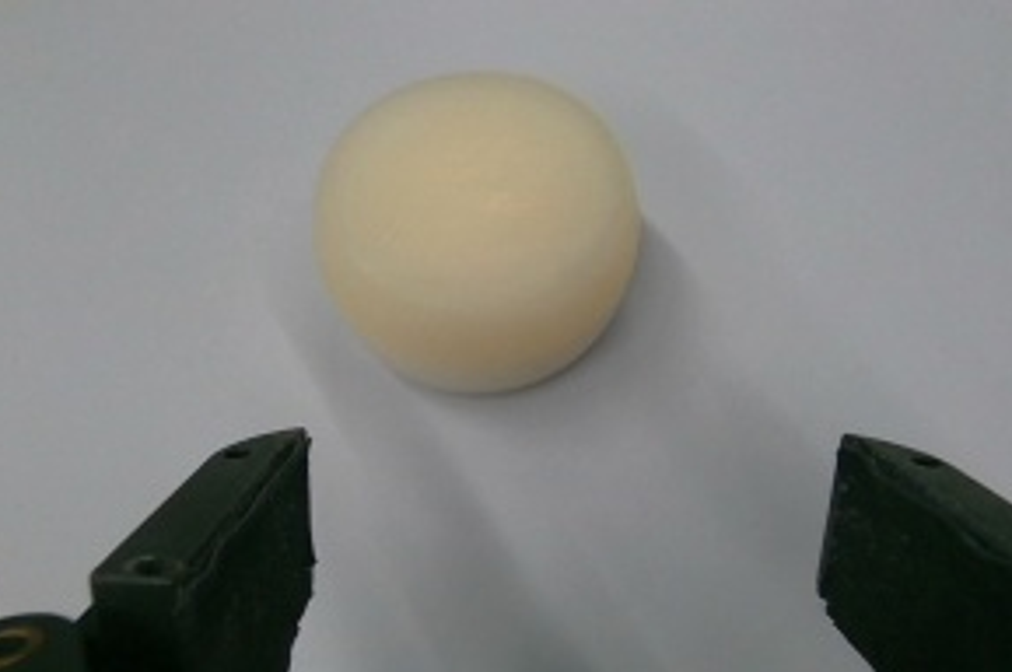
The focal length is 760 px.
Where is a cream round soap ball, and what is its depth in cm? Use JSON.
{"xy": [481, 222], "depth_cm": 14.1}
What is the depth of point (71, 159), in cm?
20.7
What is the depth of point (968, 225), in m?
0.180
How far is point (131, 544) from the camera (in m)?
0.071
